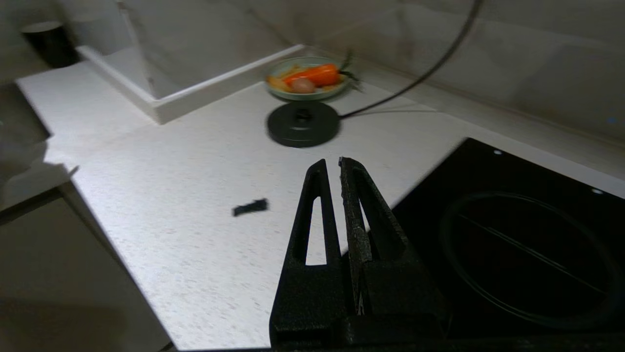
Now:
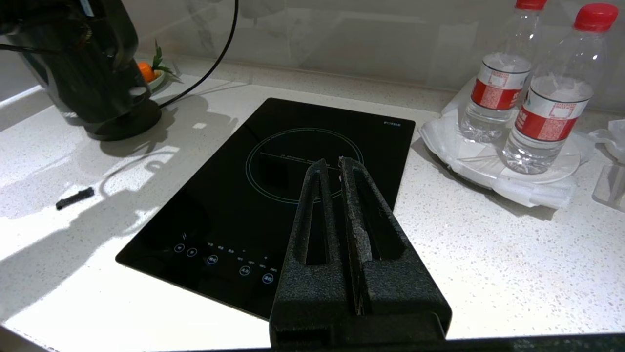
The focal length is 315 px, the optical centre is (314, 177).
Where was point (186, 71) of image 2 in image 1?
[370, 80]
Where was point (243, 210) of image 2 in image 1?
[440, 297]
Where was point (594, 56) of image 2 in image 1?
out of view
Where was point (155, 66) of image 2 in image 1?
[341, 70]
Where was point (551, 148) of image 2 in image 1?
out of view
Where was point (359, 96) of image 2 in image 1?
[603, 166]
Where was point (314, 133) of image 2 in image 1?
[534, 207]
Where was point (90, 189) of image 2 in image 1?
[264, 201]
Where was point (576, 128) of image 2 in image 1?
out of view
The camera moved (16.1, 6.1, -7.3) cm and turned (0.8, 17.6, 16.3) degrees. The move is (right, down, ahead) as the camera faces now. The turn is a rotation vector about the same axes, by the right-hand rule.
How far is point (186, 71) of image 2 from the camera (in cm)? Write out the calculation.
In image 1: (370, 80)
Lens distortion: small
Without the rotation = (370, 80) rotated by (-0.8, -17.6, -16.3) degrees = (245, 86)
Shift in x = 245 - 186 = 59 px
Pixels from centre = 245 - 314 = -69 px
Depth = (focal length × move right - pixels from centre × move ahead) / shift = (315 × 16.1 - (-69) × (-7.3)) / 59 = (5071.5 - 503.7) / 59 = 4567.8 / 59 = 77.4 cm
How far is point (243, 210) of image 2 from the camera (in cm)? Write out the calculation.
In image 1: (440, 297)
Lens distortion: small
Without the rotation = (440, 297) rotated by (-0.8, -17.6, -16.3) degrees = (365, 268)
Shift in x = 365 - 243 = 122 px
Pixels from centre = 365 - 314 = 51 px
Depth = (focal length × move right - pixels from centre × move ahead) / shift = (315 × 16.1 - 51 × (-7.3)) / 122 = (5071.5 - (-372.3)) / 122 = 5443.8 / 122 = 44.6 cm
